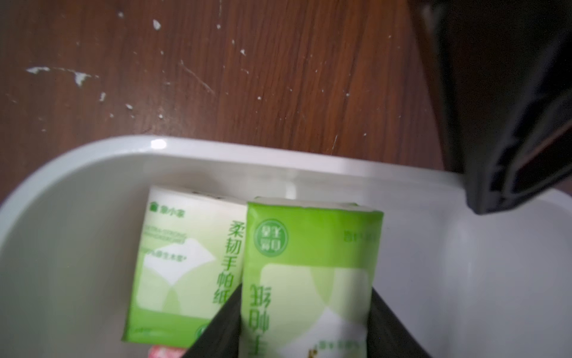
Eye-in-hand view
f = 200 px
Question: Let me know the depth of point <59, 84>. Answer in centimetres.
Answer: 11.8 centimetres

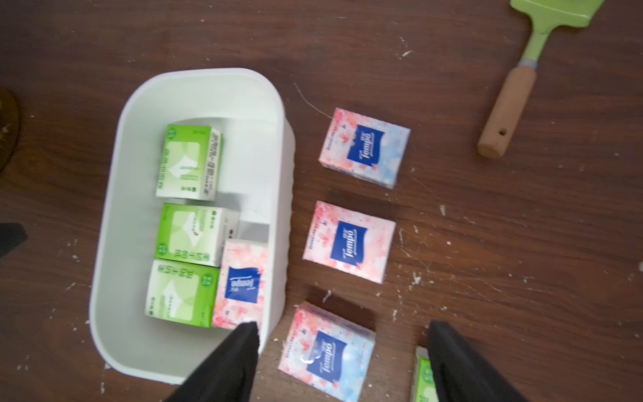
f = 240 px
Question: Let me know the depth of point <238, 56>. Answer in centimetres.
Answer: 30.7 centimetres

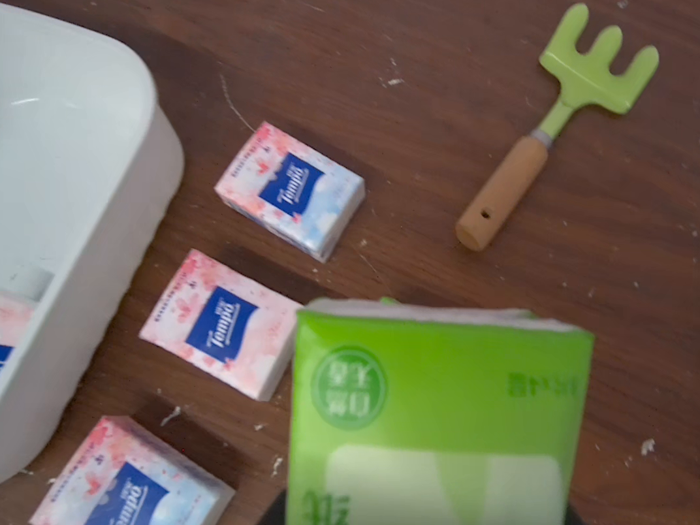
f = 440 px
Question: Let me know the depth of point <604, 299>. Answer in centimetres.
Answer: 26.9 centimetres

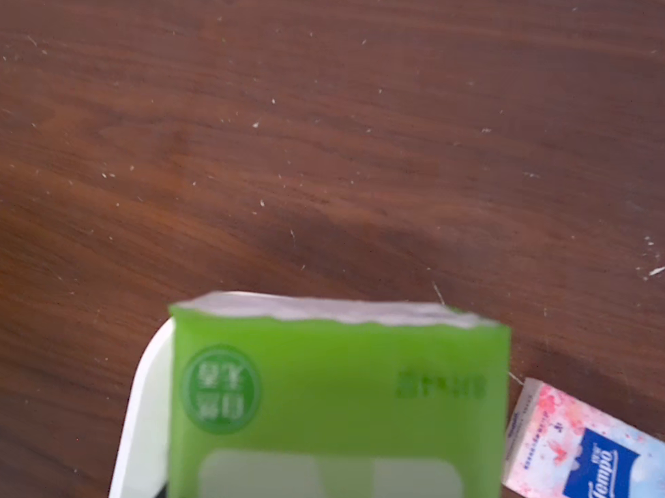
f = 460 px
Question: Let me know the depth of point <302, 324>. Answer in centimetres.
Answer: 6.9 centimetres

